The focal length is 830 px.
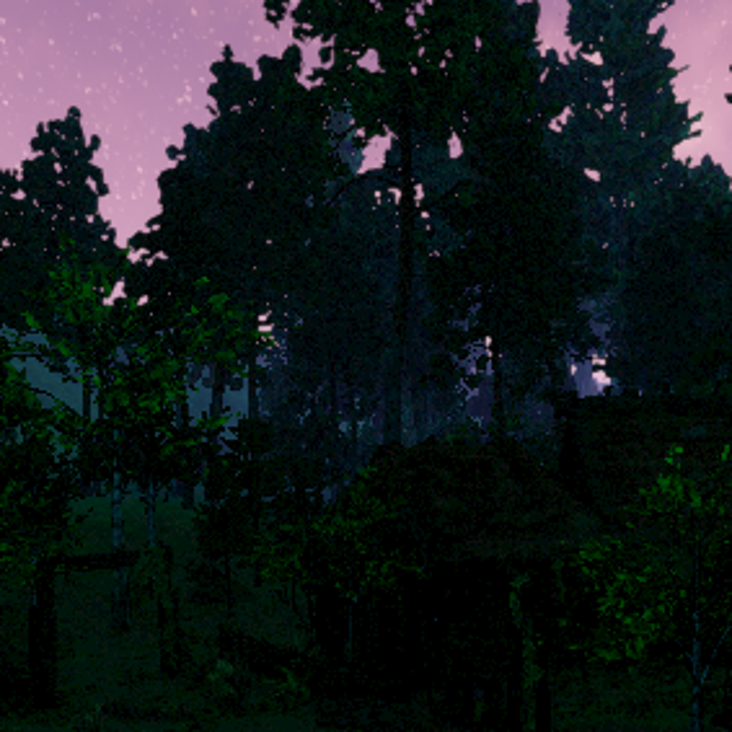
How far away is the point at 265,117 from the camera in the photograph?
69860 millimetres

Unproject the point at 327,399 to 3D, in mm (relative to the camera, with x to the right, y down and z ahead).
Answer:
(-3553, 3391, 73809)

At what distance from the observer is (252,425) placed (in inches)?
1694

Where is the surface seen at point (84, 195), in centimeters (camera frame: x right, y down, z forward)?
(-2267, -1317, 6843)

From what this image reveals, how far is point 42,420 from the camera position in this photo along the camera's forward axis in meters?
29.3

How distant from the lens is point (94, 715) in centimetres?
1890

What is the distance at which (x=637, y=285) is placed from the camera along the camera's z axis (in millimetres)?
68571

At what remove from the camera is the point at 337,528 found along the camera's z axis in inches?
722

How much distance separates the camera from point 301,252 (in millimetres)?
66571

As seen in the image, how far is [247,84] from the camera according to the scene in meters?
69.5

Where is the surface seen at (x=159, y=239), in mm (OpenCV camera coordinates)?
(-14783, -8585, 60349)

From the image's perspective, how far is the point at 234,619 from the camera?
109 ft
